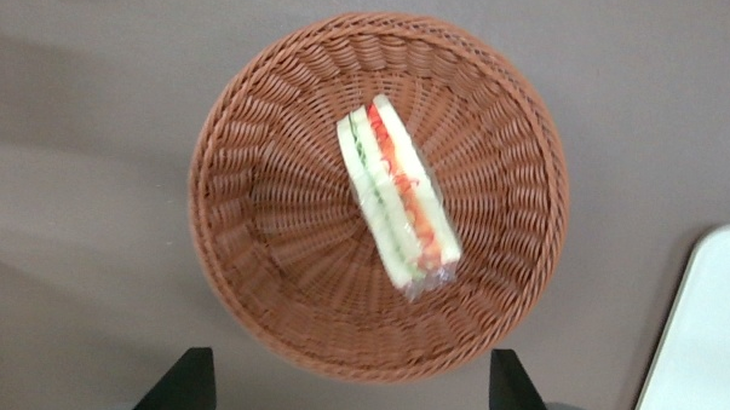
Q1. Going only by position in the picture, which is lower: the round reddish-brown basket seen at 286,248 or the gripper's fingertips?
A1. the gripper's fingertips

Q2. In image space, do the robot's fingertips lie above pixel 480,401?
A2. yes

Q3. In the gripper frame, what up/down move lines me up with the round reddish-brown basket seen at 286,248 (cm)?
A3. 2.6 centimeters down

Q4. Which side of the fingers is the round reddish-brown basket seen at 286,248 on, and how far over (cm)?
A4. 7.8 centimeters to the left

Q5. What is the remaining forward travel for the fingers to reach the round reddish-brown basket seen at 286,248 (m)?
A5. 0.247 meters

